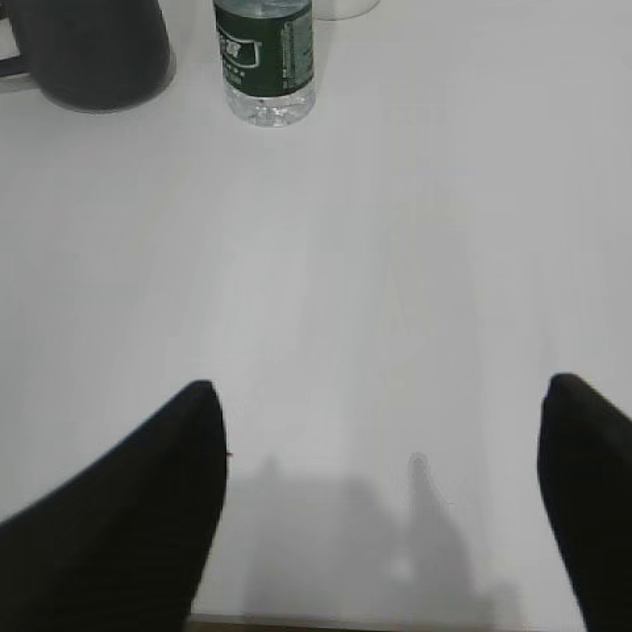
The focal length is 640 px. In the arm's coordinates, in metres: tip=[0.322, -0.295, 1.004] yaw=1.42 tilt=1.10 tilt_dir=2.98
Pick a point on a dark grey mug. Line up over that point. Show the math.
Dark grey mug: pixel (90, 54)
Where the gripper would land: (373, 624)
Offset right in the image: about -0.163 m
Offset up in the image: about 0.287 m
Image right, in the arm's axes = (cos(yaw), sin(yaw)) = (cos(1.42), sin(1.42)) = (0.150, 0.989)
Image up, in the arm's axes = (-sin(yaw), cos(yaw)) = (-0.989, 0.150)
Move = offset right * image right + offset up * image up = -0.163 * (0.150, 0.989) + 0.287 * (-0.989, 0.150) = (-0.308, -0.118) m
Goal = tip + move = (0.322, -0.295) + (-0.308, -0.118) = (0.014, -0.413) m
Length of the move = sqrt((-0.308)^2 + (-0.118)^2) = 0.330 m
Lined up to begin with (within 0.02 m)? 0.330 >= 0.02, so no
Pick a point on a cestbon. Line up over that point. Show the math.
Cestbon: pixel (263, 59)
Where the gripper would land: (373, 624)
Offset right in the image: about -0.064 m
Offset up in the image: about 0.279 m
Image right, in the arm's axes = (cos(yaw), sin(yaw)) = (cos(1.42), sin(1.42)) = (0.150, 0.989)
Image up, in the arm's axes = (-sin(yaw), cos(yaw)) = (-0.989, 0.150)
Move = offset right * image right + offset up * image up = -0.064 * (0.150, 0.989) + 0.279 * (-0.989, 0.150) = (-0.286, -0.021) m
Goal = tip + move = (0.322, -0.295) + (-0.286, -0.021) = (0.036, -0.316) m
Length of the move = sqrt((-0.286)^2 + (-0.021)^2) = 0.287 m
Lined up to begin with (within 0.02 m)? 0.287 >= 0.02, so no
